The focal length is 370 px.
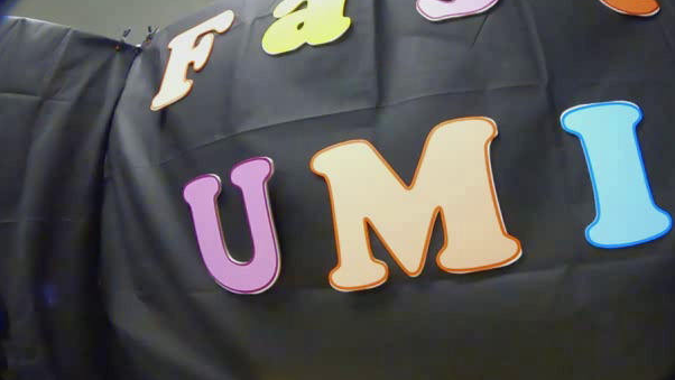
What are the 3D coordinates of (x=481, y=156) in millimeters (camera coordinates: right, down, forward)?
(244, -70, 583)

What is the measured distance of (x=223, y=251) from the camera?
771 mm

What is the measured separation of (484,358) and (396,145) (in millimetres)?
478

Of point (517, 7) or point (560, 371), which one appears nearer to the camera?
point (560, 371)

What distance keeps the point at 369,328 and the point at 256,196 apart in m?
0.37

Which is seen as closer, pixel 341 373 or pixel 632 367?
pixel 632 367

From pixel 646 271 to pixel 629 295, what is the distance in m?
0.06

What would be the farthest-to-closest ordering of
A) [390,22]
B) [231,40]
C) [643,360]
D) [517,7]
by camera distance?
1. [231,40]
2. [390,22]
3. [517,7]
4. [643,360]

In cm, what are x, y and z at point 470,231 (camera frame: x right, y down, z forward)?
(22.6, 8.0, 58.0)

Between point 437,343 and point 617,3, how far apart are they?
2.927ft

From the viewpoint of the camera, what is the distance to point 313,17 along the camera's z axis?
2.540 feet

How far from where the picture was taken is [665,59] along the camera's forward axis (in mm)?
445

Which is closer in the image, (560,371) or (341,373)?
(560,371)

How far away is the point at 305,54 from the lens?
759 millimetres

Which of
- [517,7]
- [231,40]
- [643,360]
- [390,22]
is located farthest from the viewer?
[231,40]

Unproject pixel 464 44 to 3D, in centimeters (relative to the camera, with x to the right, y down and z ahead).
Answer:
(22.3, -33.8, 63.4)

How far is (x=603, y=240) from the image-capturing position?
18.49 inches

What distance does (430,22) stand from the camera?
672 mm

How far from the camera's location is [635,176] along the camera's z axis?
17.94 inches

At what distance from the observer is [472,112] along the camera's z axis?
0.61 m

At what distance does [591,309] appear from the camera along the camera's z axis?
1.514ft

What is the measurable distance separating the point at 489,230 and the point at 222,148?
598 mm

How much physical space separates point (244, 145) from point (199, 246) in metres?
0.29
